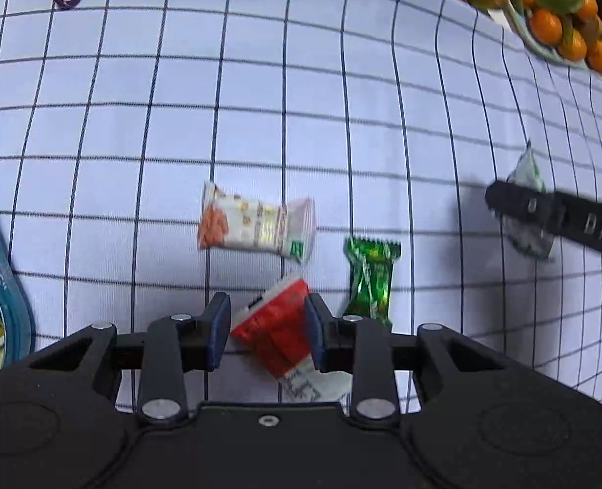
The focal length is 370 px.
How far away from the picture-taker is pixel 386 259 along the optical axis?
201 mm

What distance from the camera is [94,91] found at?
7.30 inches

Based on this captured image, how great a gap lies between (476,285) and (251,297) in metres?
0.155

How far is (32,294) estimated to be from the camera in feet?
0.549

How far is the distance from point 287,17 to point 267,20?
1.4 cm

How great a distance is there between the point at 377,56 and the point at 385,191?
0.332ft

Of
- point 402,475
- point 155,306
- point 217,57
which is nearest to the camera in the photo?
point 402,475

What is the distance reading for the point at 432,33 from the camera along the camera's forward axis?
0.796 feet

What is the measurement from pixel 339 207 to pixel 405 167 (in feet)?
0.184

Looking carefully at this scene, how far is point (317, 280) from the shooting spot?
208 millimetres

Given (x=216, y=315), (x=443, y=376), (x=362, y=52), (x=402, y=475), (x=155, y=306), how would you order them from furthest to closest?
1. (x=362, y=52)
2. (x=155, y=306)
3. (x=216, y=315)
4. (x=443, y=376)
5. (x=402, y=475)

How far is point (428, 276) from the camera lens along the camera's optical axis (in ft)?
0.739

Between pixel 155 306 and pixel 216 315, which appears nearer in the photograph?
pixel 216 315

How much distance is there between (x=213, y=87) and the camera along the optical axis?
0.670 feet

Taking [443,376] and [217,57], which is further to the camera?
[217,57]

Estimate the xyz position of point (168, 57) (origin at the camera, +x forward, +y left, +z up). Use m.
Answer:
(0.198, 0.082, 0.118)

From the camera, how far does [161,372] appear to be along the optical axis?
72 mm

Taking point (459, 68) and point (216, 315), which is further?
point (459, 68)

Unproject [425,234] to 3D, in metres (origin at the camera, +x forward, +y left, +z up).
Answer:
(0.228, -0.081, 0.005)

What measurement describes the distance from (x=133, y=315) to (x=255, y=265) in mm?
74

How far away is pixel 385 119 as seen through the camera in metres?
0.230

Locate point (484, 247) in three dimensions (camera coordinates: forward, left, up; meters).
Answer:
(0.239, -0.132, -0.004)

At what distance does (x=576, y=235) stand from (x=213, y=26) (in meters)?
0.236
